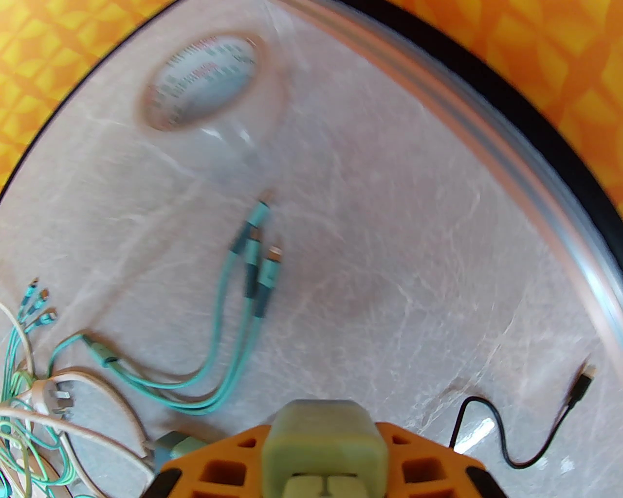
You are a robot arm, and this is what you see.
Looking through the camera, the spot at pixel (546, 211) is about 17.1 centimeters away.
Measured from the camera, the closer of the spot at pixel (115, 244) and the spot at pixel (375, 391) is the spot at pixel (375, 391).
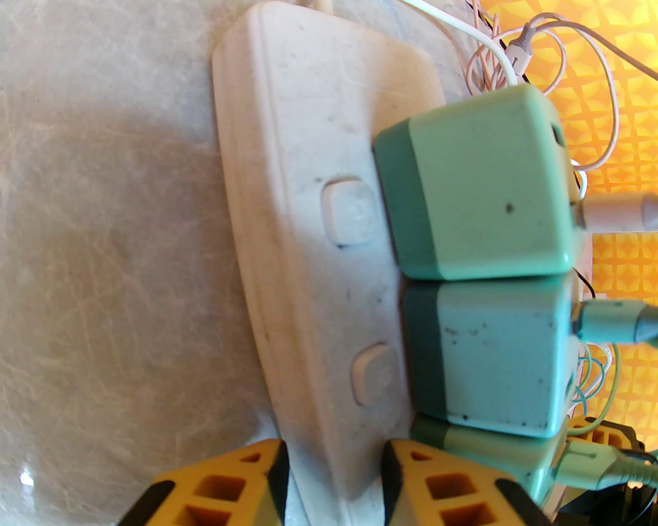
Looking through the camera, the spot at pixel (242, 315) is about 9.6 centimeters away.
Measured from the camera, the closer of the spot at pixel (392, 365) and the spot at pixel (424, 21) is the spot at pixel (392, 365).
